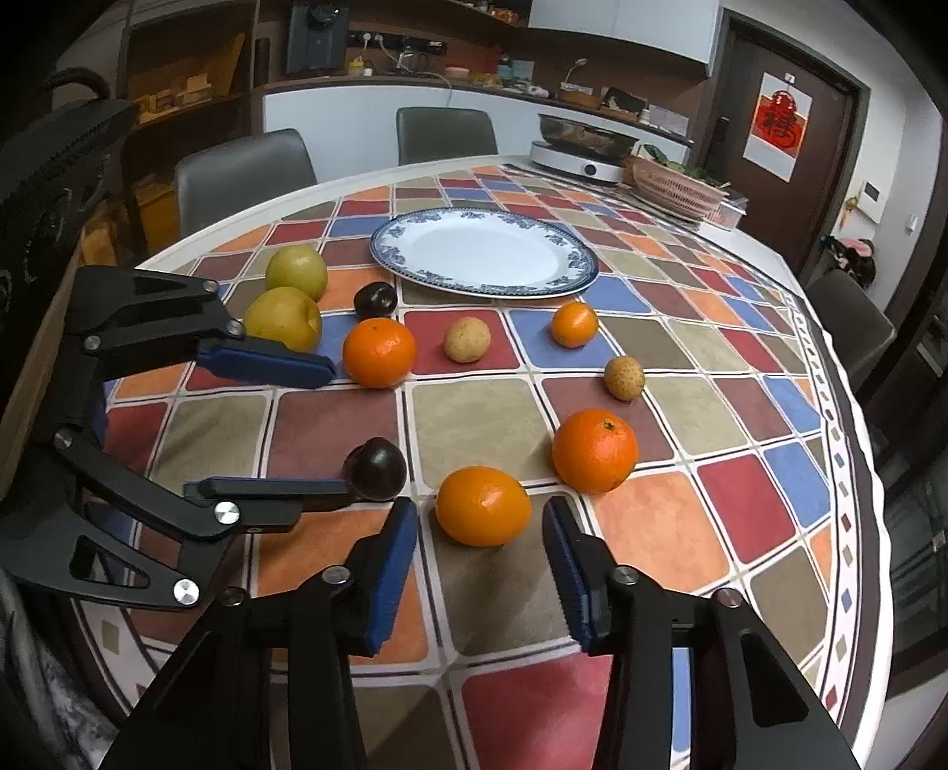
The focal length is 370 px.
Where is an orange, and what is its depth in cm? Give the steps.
Location: (483, 505)
Edge pixels: (434, 506), (531, 506)
Span in the image = 531 - 434 = 97 px
True span: about 3.7 cm
Distance from the camera = focal length * true span / span in the image = 370 * 3.7 / 97 = 14.1 cm
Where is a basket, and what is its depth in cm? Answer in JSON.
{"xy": [676, 190], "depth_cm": 57.8}
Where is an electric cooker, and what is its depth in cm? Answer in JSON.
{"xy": [584, 151], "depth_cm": 66.8}
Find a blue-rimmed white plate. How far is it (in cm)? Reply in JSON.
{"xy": [483, 249], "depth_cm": 33.1}
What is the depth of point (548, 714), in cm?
9.8
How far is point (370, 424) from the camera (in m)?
0.180
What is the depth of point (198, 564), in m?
0.073
